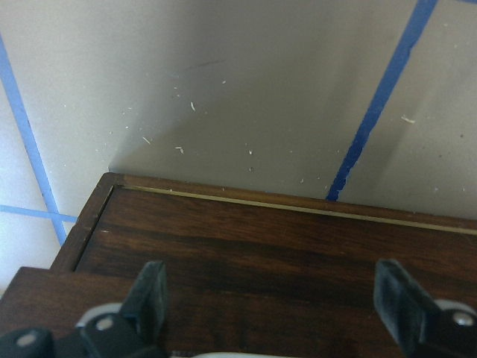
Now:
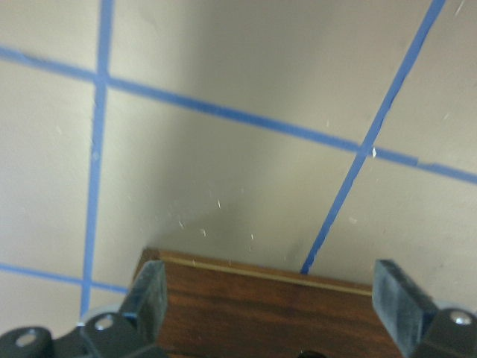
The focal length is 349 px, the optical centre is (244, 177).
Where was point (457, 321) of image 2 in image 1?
on the gripper
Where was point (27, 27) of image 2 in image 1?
out of view
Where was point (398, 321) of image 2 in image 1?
on the gripper
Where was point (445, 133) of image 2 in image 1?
out of view
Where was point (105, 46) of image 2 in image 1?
out of view
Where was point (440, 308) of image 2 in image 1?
on the gripper
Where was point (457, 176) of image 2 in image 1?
out of view
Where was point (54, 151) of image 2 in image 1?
out of view
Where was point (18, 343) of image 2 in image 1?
on the gripper
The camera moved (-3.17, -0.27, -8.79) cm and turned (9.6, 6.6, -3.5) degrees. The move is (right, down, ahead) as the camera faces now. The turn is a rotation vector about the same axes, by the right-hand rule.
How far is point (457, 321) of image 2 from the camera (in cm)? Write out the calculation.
In image 1: it moves with the camera, so can't triangulate
Estimated depth ~ 9.5 cm
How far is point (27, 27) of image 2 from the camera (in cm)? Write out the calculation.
In image 1: out of view, so can't triangulate
Estimated depth ~ 25.3 cm
